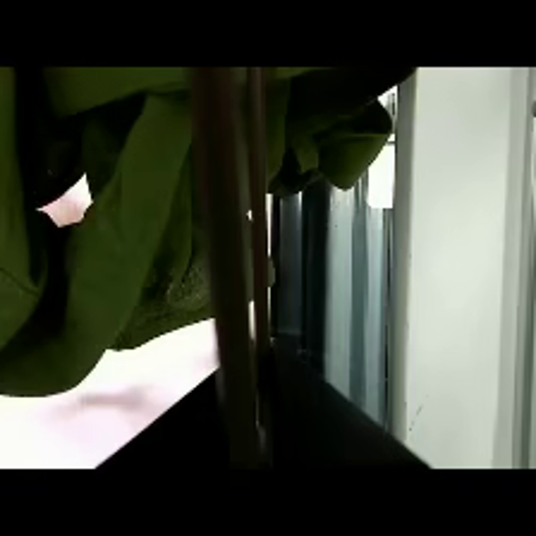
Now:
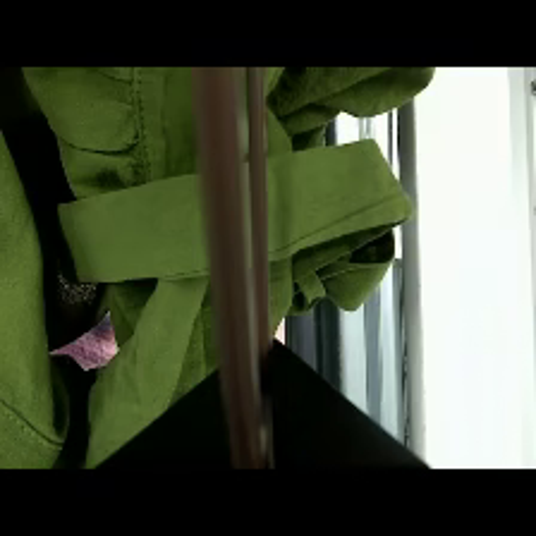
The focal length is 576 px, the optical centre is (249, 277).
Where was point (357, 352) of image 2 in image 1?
[344, 240]
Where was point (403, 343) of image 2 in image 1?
[390, 233]
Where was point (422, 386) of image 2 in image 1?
[406, 278]
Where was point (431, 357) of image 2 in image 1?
[418, 250]
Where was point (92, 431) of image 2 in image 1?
[70, 283]
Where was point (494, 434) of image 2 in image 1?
[473, 330]
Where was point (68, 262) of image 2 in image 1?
[46, 98]
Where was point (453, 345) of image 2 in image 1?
[440, 239]
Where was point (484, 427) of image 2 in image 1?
[465, 322]
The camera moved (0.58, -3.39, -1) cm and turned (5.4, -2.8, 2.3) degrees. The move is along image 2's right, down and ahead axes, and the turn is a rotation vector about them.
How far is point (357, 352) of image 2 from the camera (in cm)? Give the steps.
Match in image 1: (344, 240)
Lens distortion: small
Corrected for the turn = (344, 240) rotated by (-5.4, 2.8, -2.3) degrees = (372, 290)
Disparity in y = 290 - 352 = -62 px
Pixels from centre = 290 - 277 = 13 px
Depth = (focal length * move down - pixels from centre * move ahead) / disparity = (576 * (-3.39) - 13 * (-1)) / (-62) = (-1952.64 - (-13)) / (-62) = -1939.64 / (-62) = 31.3 cm
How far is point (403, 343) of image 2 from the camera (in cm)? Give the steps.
Match in image 1: (390, 233)
Lens distortion: small
Corrected for the turn = (390, 233) rotated by (-5.4, 2.8, -2.3) degrees = (419, 281)
Disparity in y = 281 - 343 = -62 px
Pixels from centre = 281 - 277 = 4 px
Depth = (focal length * move down - pixels from centre * move ahead) / disparity = (576 * (-3.39) - 4 * (-1)) / (-62) = (-1952.64 - (-4)) / (-62) = -1948.64 / (-62) = 31.4 cm
